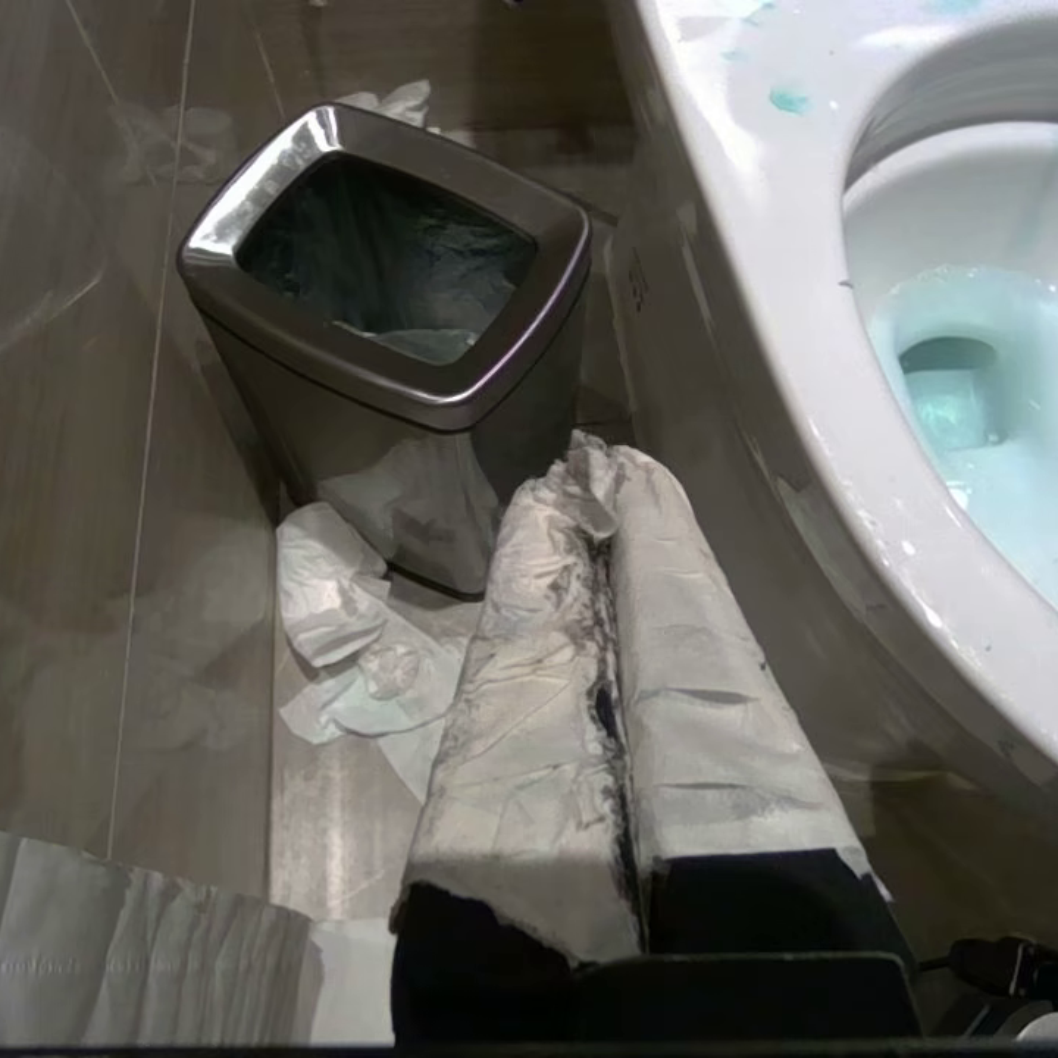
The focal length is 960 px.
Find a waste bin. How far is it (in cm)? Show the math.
Pixel: (385, 262)
Edges: (289, 490), (483, 157)
Size in pixels = √((483 − 289)² + (490 − 157)²) = 385 px
Physical size ≈ 29.3 cm
Distance = focal length × physical size / size in pixels = 960 × 29.3 / 385 = 73.1 cm
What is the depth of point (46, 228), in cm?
42.7
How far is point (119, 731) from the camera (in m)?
0.45
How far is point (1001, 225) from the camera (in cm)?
57.0
